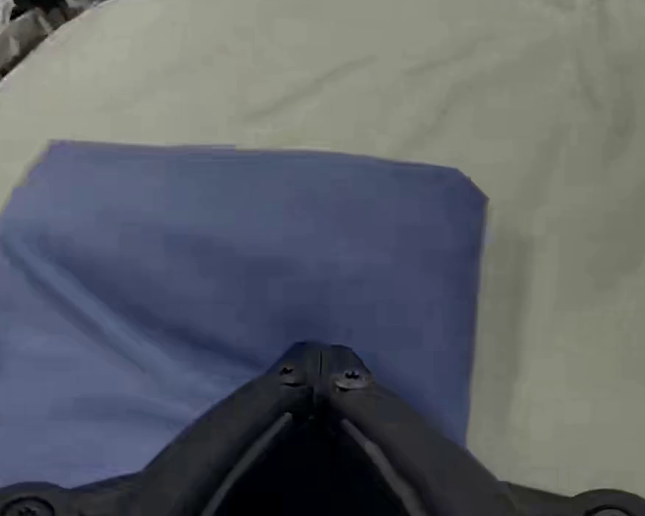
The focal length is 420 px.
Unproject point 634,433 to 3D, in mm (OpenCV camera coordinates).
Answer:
(87, 56, 94)

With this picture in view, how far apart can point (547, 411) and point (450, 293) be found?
51mm

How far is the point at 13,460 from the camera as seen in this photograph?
13.4 centimetres

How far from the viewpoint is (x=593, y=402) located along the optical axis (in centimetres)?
10.5

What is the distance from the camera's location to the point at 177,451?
0.071 m

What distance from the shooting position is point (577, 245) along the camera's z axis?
5.40 inches

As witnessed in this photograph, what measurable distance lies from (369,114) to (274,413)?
180 mm

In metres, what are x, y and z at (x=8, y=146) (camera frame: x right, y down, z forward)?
(-0.411, -0.120, 0.433)

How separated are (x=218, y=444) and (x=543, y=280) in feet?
0.384

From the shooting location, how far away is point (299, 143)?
22.5cm

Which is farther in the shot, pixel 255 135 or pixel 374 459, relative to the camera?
pixel 255 135

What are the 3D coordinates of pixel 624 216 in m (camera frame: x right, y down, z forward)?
(0.116, -0.010, 0.135)

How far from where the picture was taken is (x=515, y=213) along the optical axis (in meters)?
0.155

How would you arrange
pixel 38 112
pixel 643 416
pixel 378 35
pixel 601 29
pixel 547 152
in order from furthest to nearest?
pixel 38 112 > pixel 378 35 > pixel 601 29 > pixel 547 152 > pixel 643 416

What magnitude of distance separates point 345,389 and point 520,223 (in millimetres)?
102

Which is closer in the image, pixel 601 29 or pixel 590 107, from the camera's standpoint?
pixel 590 107

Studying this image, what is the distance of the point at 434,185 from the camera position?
146mm

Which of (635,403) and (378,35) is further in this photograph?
(378,35)

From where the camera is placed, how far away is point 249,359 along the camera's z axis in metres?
0.138

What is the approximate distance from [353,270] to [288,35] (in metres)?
0.277

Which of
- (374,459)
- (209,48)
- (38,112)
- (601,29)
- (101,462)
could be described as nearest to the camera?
(374,459)

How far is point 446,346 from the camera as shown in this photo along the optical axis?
0.427 ft

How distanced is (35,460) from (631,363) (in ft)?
0.696
